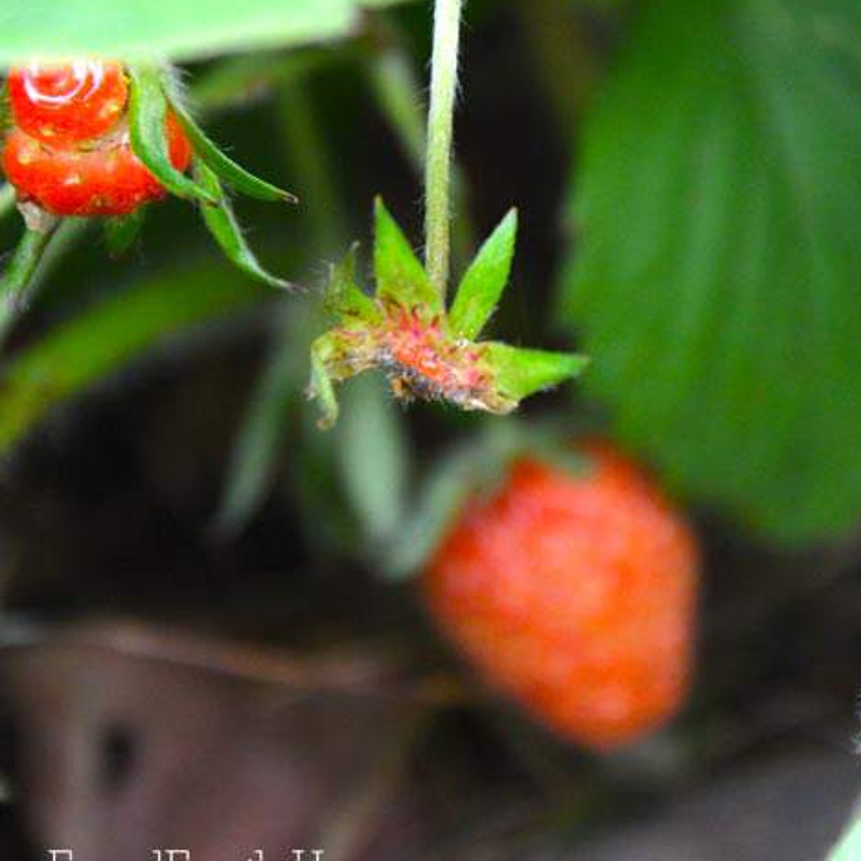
> Let's figure out how wide the red ripe strawberry at pixel (573, 596) is.
A: 0.028 meters
B: 0.013 meters
A
> How far does the camera sit from the strawberry calyx at pixel (427, 330)?
A: 0.129 meters
B: 0.247 meters
B
> Before I do anything, I need to know how wide the strawberry calyx at pixel (427, 330) is.
A: 0.020 meters
B: 0.009 meters
A
> The green strawberry leaf at pixel (769, 232) is how far from the camera?
A: 0.589 meters
B: 0.380 meters
C: 0.245 meters
D: 0.913 meters
B
